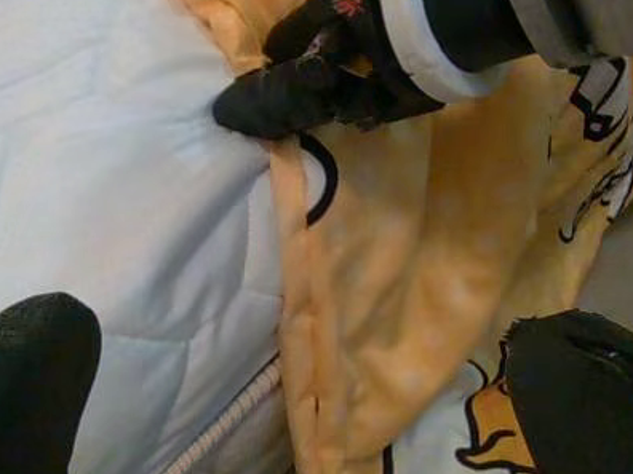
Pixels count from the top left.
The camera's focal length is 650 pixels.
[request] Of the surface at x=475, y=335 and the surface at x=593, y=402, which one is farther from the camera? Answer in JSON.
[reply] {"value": "surface at x=475, y=335"}
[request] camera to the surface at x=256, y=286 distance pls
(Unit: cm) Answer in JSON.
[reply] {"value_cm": 27.1}
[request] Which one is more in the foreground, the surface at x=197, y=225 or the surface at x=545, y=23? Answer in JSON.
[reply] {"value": "surface at x=545, y=23"}
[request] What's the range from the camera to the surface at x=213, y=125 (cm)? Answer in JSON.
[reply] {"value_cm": 26.8}
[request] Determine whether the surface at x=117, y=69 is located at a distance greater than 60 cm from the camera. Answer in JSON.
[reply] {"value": false}
